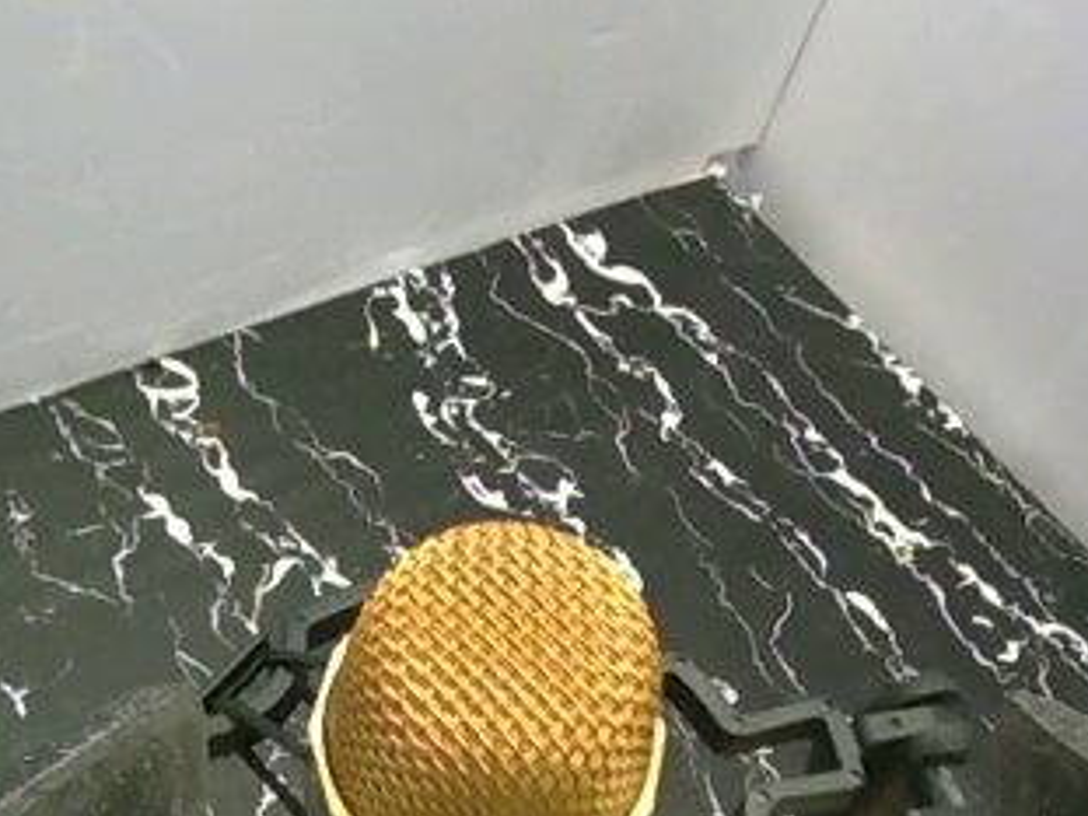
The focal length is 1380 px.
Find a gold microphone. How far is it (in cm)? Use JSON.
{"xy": [488, 712], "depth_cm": 16.8}
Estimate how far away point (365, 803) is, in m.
0.18
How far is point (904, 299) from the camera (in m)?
0.81
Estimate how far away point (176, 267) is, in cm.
61.0
